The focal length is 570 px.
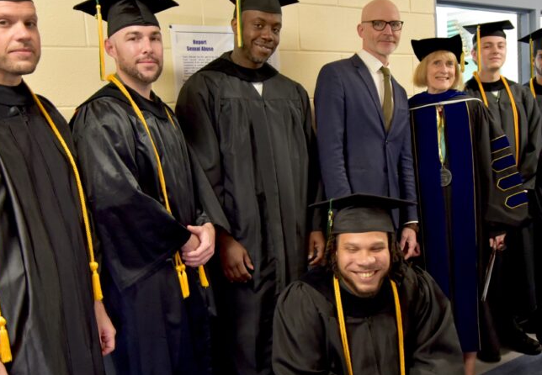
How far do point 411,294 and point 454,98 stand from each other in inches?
42.5

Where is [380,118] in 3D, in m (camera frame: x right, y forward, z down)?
(0.48, 2.51, -0.30)

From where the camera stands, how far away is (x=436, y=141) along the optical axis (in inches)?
103

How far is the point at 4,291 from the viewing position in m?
1.41

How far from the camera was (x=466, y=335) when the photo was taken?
2.60m

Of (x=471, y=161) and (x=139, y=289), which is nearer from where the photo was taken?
(x=139, y=289)

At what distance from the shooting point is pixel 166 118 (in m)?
2.04

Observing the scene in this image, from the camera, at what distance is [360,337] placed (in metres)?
1.88

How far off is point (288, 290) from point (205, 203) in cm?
44

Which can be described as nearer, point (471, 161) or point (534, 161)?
point (471, 161)

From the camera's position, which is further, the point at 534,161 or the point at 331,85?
the point at 534,161

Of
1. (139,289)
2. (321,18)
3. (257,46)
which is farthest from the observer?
(321,18)

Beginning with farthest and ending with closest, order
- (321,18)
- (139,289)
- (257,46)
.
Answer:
(321,18) > (257,46) > (139,289)

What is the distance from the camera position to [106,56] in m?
2.31

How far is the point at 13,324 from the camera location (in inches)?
55.2

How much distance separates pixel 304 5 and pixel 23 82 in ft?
5.26

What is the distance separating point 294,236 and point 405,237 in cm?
58

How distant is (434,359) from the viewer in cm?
188

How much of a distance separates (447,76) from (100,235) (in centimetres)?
173

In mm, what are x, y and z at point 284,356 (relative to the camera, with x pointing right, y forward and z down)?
(43, 1829, 554)

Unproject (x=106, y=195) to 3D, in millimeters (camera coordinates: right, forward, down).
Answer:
(-508, 1797, 27)

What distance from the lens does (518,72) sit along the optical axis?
4.04m

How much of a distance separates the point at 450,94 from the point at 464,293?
0.93 metres
